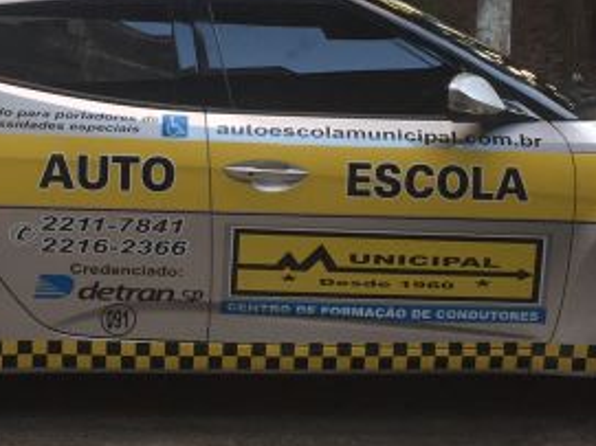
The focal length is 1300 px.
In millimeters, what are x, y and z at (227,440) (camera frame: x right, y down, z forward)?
(-238, 734, 4438)

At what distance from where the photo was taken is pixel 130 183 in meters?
4.21

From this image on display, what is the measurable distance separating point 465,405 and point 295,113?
1363mm

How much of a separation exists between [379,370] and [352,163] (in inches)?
27.8

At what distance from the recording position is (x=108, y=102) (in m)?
4.28

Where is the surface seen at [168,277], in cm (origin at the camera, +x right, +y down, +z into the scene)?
(-42, 18, 426)

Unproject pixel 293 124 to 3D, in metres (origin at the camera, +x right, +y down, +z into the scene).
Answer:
(-0.01, -0.33, 4.28)

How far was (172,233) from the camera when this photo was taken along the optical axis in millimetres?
4235

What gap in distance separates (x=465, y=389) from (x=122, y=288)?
5.00 feet

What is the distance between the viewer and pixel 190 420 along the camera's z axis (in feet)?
15.1

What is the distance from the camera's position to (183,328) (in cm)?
430

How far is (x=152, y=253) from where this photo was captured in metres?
4.24

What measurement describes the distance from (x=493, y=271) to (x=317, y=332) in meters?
0.62

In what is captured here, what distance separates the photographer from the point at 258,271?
4.27 metres

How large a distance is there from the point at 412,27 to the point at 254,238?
0.93 meters

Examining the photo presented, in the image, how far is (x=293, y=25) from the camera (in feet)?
14.6

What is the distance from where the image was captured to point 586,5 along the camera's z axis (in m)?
15.4

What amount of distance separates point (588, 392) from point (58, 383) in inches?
79.9
